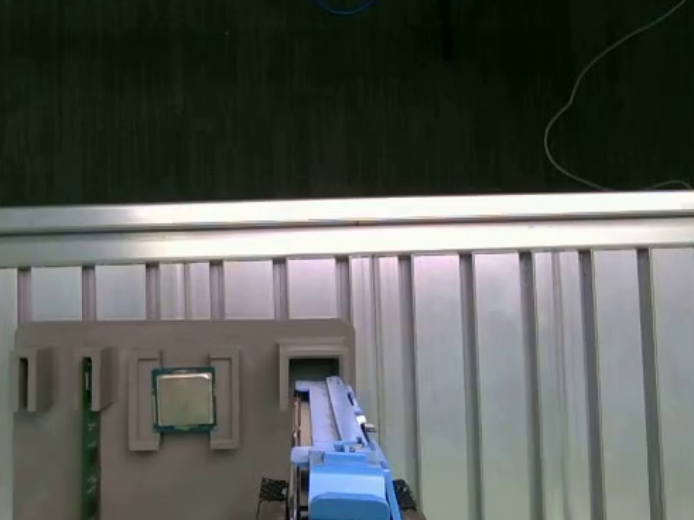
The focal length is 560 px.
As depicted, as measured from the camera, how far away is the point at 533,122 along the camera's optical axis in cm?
123.8

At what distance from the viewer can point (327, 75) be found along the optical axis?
118.5 centimetres

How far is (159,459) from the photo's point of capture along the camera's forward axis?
12.80 inches

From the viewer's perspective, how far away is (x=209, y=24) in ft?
3.809

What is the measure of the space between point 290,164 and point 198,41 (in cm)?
32.5

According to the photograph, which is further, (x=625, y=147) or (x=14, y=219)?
(x=625, y=147)

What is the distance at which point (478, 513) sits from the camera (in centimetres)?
35.7

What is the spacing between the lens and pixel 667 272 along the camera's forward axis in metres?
0.380

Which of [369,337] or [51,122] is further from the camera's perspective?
[51,122]

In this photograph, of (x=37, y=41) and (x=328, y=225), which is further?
(x=37, y=41)

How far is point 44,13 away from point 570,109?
114.2 cm

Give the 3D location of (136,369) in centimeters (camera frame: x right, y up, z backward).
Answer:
(-12.3, -6.4, -31.9)

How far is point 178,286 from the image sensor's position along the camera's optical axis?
1.116 feet

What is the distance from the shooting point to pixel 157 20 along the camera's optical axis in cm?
114.9

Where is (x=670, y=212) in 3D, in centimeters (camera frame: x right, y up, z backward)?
(21.3, 3.1, -38.1)

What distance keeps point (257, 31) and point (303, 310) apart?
3.229ft

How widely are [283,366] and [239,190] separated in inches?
34.95
